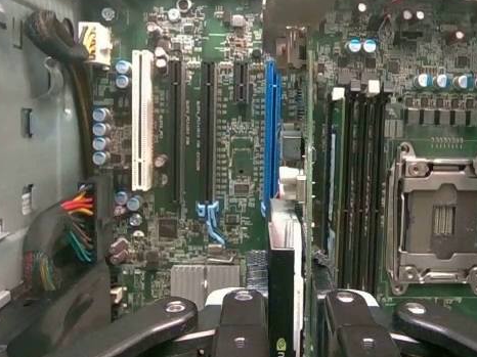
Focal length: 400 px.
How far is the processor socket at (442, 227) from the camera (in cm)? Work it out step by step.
True size: about 8.3 cm
Edges: (441, 282), (444, 159)
Size in the image = sqrt((444 - 441)^2 + (282 - 159)^2) = 123 px
Depth = focal length * true size / size in the image = 400 * 8.3 / 123 = 27.0 cm
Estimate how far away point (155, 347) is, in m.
0.091
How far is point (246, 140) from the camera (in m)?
0.262
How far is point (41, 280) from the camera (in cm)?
19.3
